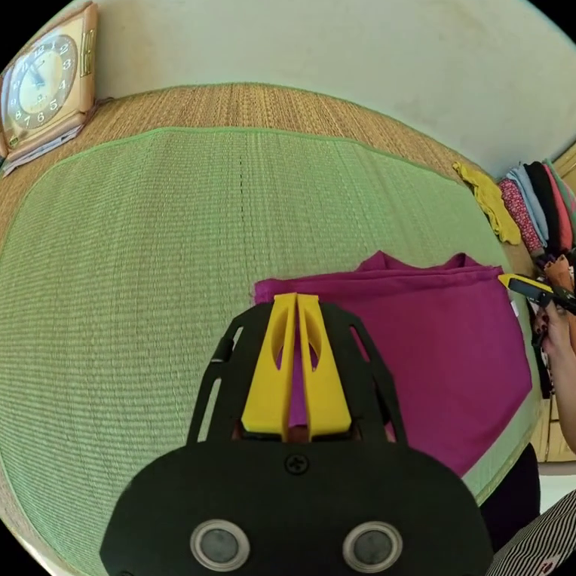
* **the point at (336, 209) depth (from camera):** 12.4in
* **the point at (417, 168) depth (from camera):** 18.2in
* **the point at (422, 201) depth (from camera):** 15.7in
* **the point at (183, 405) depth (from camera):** 7.6in
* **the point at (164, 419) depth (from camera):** 7.1in
